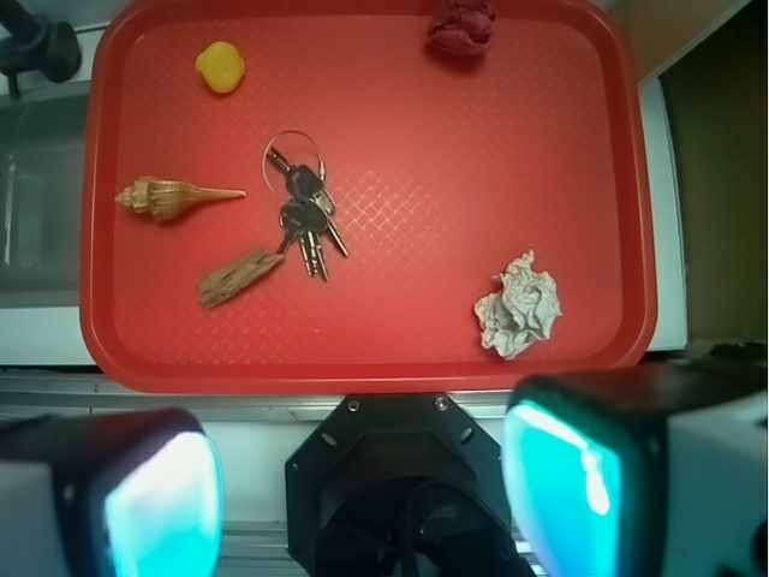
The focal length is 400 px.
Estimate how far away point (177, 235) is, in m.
0.28
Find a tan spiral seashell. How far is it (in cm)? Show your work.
Location: (168, 198)
Edges: (178, 216), (182, 181)
Size in pixels = √((182 - 178)² + (216 - 181)²) = 35 px
True size ≈ 2.4 cm
Distance from the camera = focal length · true size / size in pixels = 400 · 2.4 / 35 = 27.4 cm
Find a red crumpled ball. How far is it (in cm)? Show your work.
Location: (460, 25)
Edges: (428, 28), (492, 28)
Size in pixels = 492 - 428 = 64 px
True size ≈ 4.5 cm
Distance from the camera = focal length · true size / size in pixels = 400 · 4.5 / 64 = 28.1 cm
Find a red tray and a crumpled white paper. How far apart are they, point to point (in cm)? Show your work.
Red tray: pixel (386, 349), depth ≈ 28.0 cm
Crumpled white paper: pixel (519, 305), depth ≈ 26.8 cm
Offset in the image plane ≈ 9.5 cm
Depth offset = 28.0 - 26.8 = 1.2 cm
Total distance = √(offset in the image plane² + depth offset²) = √(9.5² + 1.2²) = 9.6 cm
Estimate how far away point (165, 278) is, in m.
0.28
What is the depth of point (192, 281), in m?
0.28
